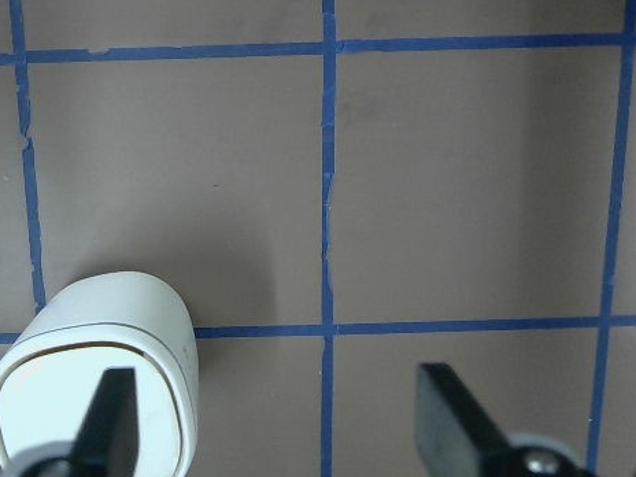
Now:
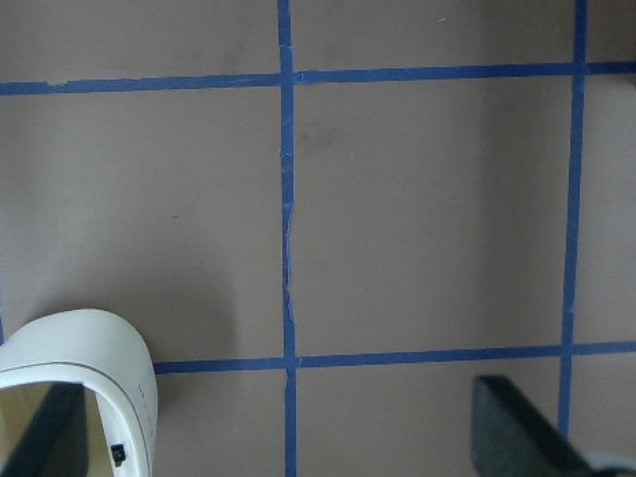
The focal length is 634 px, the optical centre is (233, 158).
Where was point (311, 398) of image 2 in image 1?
[348, 364]
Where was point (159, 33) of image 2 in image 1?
[201, 0]
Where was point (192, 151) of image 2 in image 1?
[233, 120]
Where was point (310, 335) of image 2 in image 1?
[348, 303]
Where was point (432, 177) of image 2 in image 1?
[475, 147]
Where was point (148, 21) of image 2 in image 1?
out of view
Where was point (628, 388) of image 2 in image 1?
out of view
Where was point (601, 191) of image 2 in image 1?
out of view
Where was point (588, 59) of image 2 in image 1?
out of view
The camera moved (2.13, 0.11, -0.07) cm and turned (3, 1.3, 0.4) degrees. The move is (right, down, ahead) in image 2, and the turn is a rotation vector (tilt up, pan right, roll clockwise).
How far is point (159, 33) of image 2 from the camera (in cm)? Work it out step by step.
In image 1: (201, 0)
Lens distortion: small
Corrected for the turn = (201, 0) rotated by (-3, -1.3, -0.4) degrees = (186, 35)
Parallax in x = 186 − 159 = 27 px
Pixels from centre = 186 − 233 = -47 px
Depth = (focal length × move right − pixels from centre × move ahead) / parallax = (634 × 2.13 − (-47) × (-0.07)) / 27 = (1350.42 − 3.29) / 27 = 1347.13 / 27 = 49.9 cm
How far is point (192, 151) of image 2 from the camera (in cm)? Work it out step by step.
In image 1: (233, 120)
Lens distortion: small
Corrected for the turn = (233, 120) rotated by (-3, -1.3, -0.4) degrees = (218, 153)
Parallax in x = 218 − 192 = 26 px
Pixels from centre = 218 − 233 = -15 px
Depth = (focal length × move right − pixels from centre × move ahead) / parallax = (634 × 2.13 − (-15) × (-0.07)) / 26 = (1350.42 − 1.05) / 26 = 1349.37 / 26 = 51.9 cm
